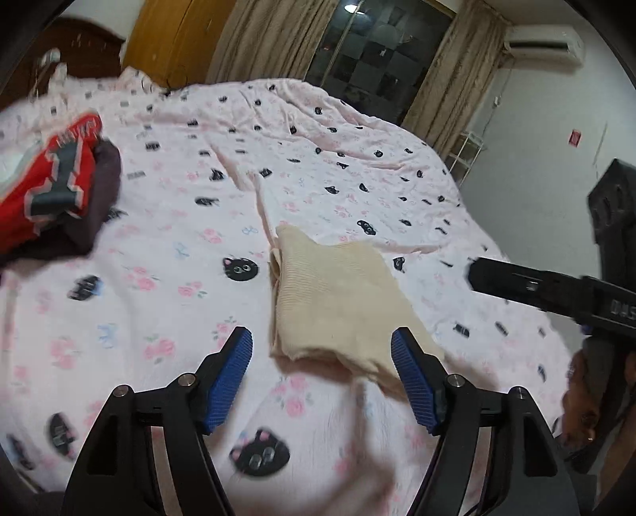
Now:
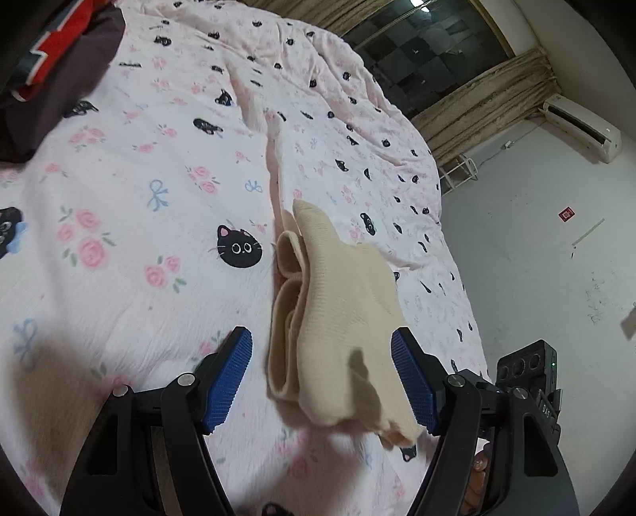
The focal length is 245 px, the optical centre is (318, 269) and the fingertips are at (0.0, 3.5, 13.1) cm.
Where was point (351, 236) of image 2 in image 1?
[340, 240]
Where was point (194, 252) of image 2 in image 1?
[209, 276]
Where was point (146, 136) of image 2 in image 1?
[165, 221]
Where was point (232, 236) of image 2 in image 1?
[234, 263]
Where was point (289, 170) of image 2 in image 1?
[272, 209]
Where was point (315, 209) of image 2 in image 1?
[288, 227]
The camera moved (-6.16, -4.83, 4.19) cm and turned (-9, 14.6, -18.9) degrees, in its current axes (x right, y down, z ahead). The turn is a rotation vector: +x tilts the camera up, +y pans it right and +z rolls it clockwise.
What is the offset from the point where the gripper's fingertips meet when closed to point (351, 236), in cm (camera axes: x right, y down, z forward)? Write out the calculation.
Match in image 1: (340, 240)
Lens distortion: small
Without the rotation = (340, 240) rotated by (9, -14.6, 18.9) degrees = (293, 199)
Parallax in x = 293 − 351 = -58 px
Pixels from centre = 293 − 318 = -25 px
Depth = (focal length × move right − pixels from centre × move ahead) ÷ parallax = (245 × (-6.16) − (-25) × 4.19) ÷ (-58) = (-1509.2 − (-104.75)) ÷ (-58) = -1404.45 ÷ (-58) = 24.2 cm
Right of the camera = (x − centre x) × depth ÷ focal length = (351 − 318) × 24.2 ÷ 245 = 3.3 cm
Down from the camera = (y − centre y) × depth ÷ focal length = (236 − 269) × 24.2 ÷ 245 = -3.3 cm
From the fingertips = (right, down, depth) − fingertips = (3.3, -3.3, 24.2) − (0.0, 3.5, 13.1) = (3.3, -6.8, 11.1) cm
Between the fingers? no
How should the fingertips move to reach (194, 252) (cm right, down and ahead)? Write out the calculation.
Match in image 1: (209, 276)
Lens distortion: small
Without the rotation = (209, 276) rotated by (9, -14.6, 18.9) degrees = (132, 181)
Parallax in y = 181 − 252 = -71 px
Pixels from centre = 181 − 269 = -88 px
Depth = (focal length × move down − pixels from centre × move ahead) ÷ parallax = (245 × (-4.83) − (-88) × 4.19) ÷ (-71) = (-1183.35 − (-368.72)) ÷ (-71) = -814.63 ÷ (-71) = 11.5 cm
Right of the camera ≈ -6.5 cm
Down from the camera ≈ -0.9 cm
From the fingertips = (right, down, depth) − fingertips = (-6.5, -0.9, 11.5) − (0.0, 3.5, 13.1) = (-6.5, -4.4, -1.6) cm
Between the fingers? no
